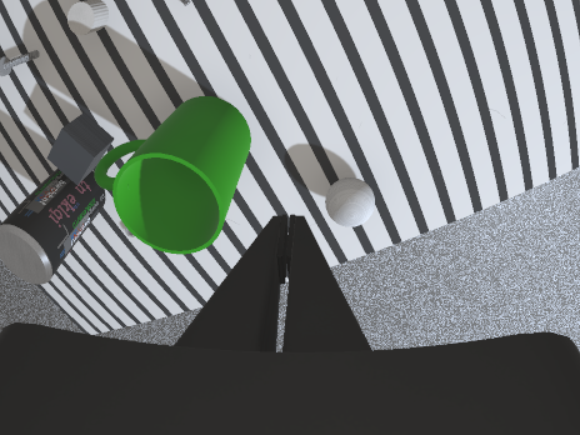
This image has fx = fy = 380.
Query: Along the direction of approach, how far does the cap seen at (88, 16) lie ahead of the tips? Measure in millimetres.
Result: 174 millimeters
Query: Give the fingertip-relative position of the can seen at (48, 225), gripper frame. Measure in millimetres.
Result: 217 millimeters left, 82 millimeters down and 103 millimeters forward
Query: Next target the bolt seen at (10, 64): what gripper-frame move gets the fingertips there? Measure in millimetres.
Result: 288 millimeters left, 45 millimeters up and 187 millimeters forward
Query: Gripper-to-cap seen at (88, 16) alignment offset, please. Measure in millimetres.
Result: 174 millimeters left and 74 millimeters up
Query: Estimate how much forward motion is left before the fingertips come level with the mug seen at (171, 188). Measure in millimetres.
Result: 154 millimeters
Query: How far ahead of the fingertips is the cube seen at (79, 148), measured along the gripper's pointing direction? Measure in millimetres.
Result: 158 millimeters
